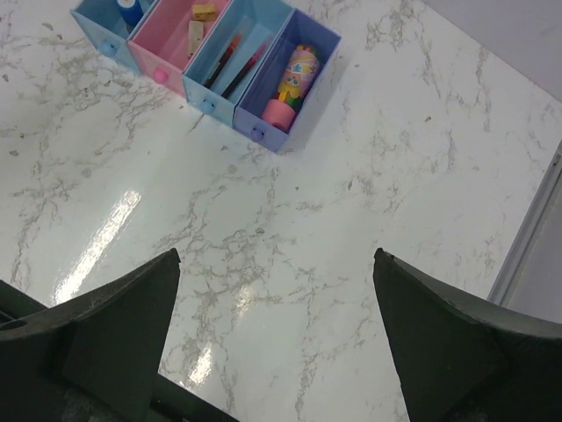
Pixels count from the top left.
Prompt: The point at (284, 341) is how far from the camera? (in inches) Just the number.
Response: 18.7

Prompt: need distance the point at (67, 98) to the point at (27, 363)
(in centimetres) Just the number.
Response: 50.7

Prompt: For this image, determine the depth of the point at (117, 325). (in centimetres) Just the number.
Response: 9.3

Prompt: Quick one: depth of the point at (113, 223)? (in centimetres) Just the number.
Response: 45.6

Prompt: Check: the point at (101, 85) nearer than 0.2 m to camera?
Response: no

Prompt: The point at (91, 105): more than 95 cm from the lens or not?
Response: no

